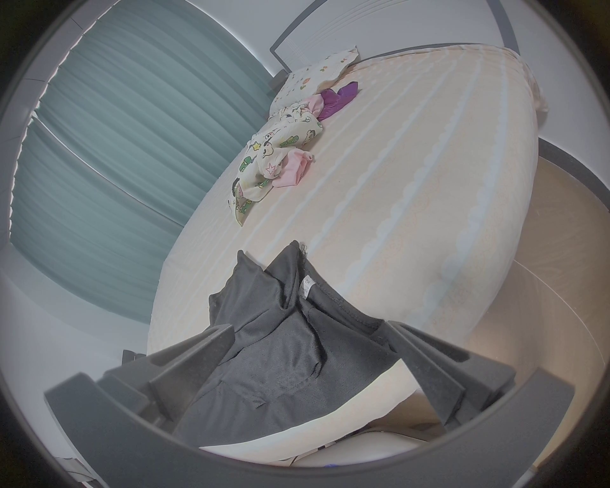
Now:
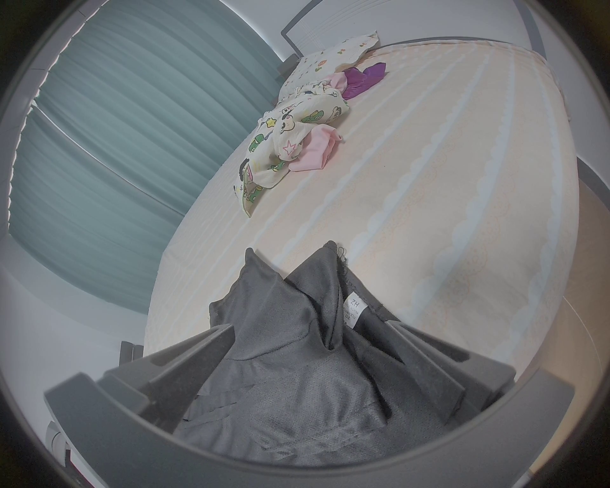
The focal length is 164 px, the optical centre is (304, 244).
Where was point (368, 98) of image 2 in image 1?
[340, 119]
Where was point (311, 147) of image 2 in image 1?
[288, 167]
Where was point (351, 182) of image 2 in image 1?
[314, 195]
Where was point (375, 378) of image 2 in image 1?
[317, 331]
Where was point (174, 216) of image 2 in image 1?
[174, 227]
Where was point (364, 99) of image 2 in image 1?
[337, 119]
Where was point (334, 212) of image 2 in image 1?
[301, 219]
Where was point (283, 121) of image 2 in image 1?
[264, 148]
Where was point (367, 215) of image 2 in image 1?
[322, 220]
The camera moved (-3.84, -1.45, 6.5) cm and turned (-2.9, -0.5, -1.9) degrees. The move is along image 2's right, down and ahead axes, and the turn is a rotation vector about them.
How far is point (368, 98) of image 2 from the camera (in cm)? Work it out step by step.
In image 1: (340, 119)
Lens distortion: too large to triangulate
Estimated depth ≈ 28.9 cm
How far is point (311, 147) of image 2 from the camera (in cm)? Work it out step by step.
In image 1: (288, 167)
Lens distortion: too large to triangulate
Estimated depth ≈ 26.3 cm
